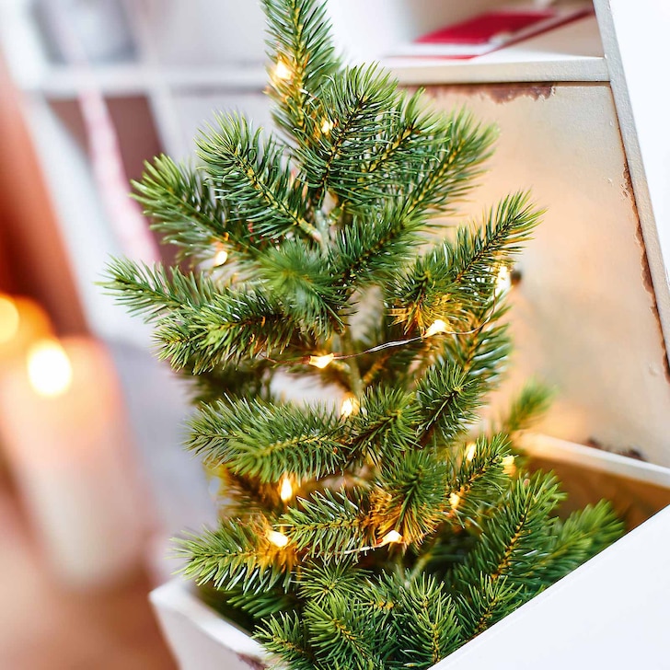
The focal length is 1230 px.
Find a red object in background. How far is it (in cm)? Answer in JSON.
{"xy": [490, 32], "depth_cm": 93.3}
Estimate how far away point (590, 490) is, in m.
0.891
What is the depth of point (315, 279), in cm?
72.8
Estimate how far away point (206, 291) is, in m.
0.775
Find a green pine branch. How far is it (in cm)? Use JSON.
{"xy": [269, 439], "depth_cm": 74.9}
